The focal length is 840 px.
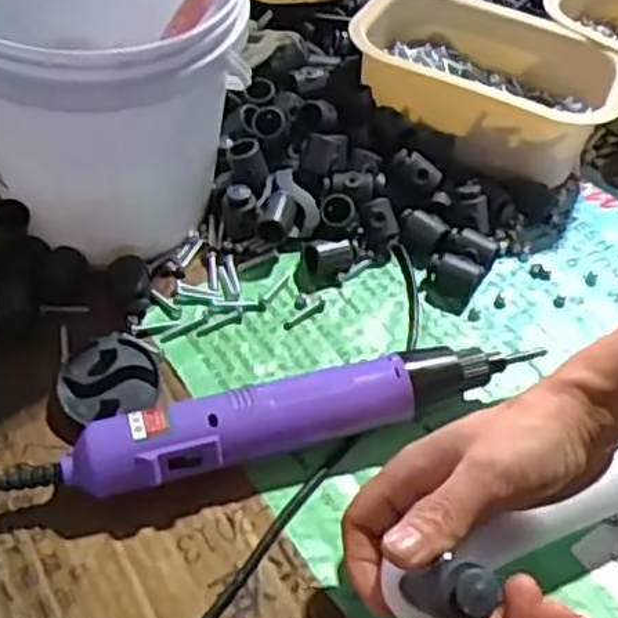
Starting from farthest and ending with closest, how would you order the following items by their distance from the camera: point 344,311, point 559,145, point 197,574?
point 559,145 > point 344,311 > point 197,574

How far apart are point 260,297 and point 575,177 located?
276mm

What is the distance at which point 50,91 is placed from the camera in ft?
1.377

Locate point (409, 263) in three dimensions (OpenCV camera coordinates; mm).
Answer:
(70, -32, 585)

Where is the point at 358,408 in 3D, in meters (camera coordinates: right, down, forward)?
(0.027, 0.054, 0.464)

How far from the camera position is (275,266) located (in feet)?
1.864

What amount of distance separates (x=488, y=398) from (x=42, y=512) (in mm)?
263

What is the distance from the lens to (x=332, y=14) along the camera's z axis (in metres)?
0.698

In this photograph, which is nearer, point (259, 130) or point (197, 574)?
point (197, 574)

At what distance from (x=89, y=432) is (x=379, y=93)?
0.337 metres

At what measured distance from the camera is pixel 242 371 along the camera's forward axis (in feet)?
1.671

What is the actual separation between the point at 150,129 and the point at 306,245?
0.146m

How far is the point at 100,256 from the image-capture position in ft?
1.762

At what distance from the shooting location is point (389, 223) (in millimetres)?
568

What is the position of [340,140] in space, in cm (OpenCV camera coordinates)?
(2.3, -12.0, 59.7)

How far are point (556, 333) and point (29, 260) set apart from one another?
1.095 feet

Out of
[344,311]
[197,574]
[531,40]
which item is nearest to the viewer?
[197,574]

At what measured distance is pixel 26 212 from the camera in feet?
1.674

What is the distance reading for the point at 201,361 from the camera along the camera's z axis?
51.2 centimetres

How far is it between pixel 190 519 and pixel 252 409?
2.59 inches

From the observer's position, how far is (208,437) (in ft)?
1.435

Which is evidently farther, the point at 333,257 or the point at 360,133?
the point at 360,133

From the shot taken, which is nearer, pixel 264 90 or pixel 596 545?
pixel 596 545
